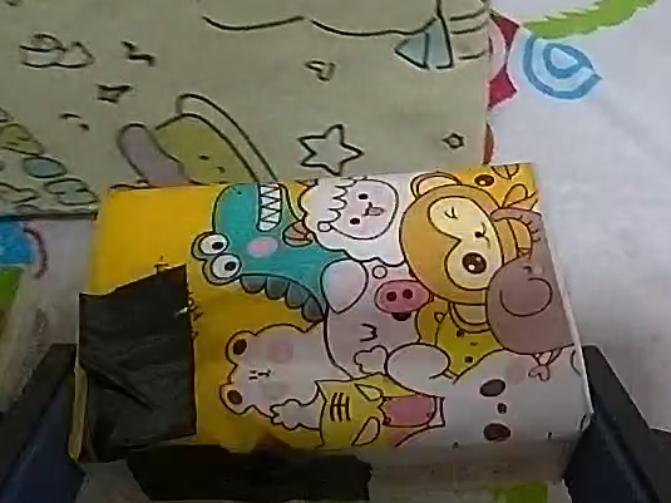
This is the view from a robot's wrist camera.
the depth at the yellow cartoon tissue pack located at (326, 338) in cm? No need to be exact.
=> 11
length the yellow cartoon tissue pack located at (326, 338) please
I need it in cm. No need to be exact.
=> 7
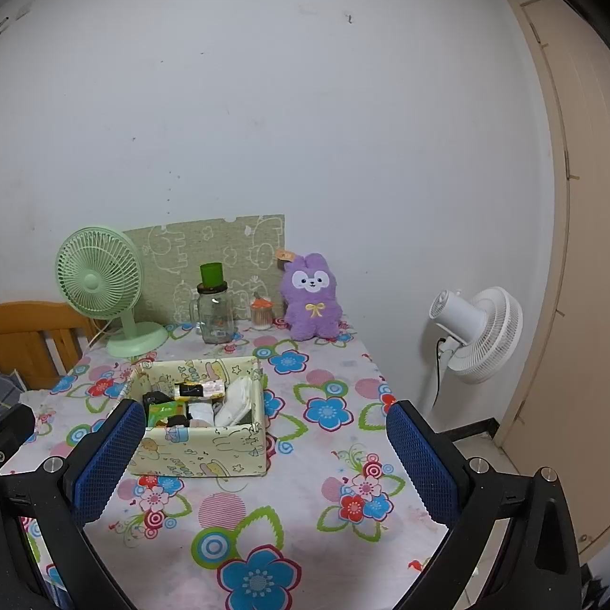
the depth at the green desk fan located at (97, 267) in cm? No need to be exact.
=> 52
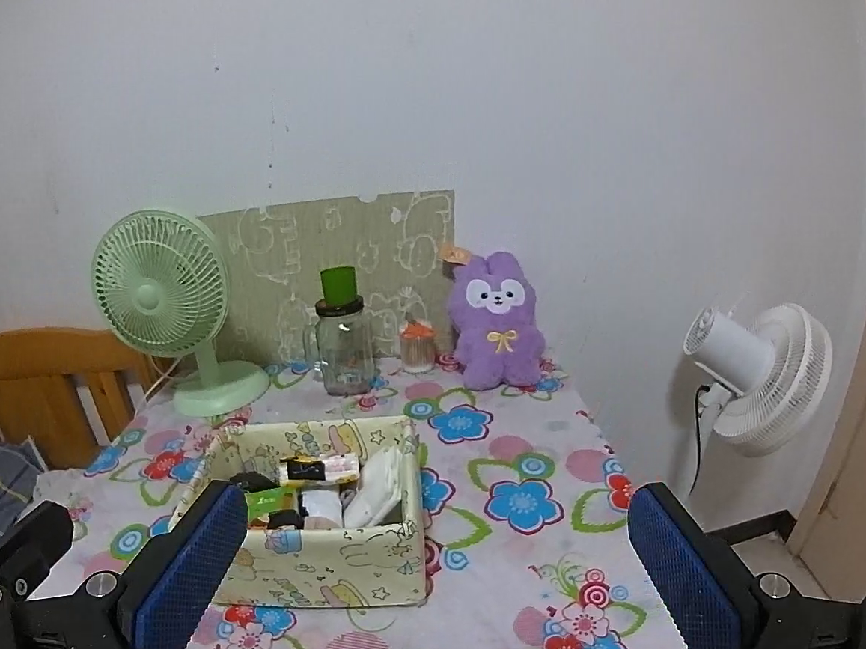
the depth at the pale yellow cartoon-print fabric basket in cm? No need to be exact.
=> 31
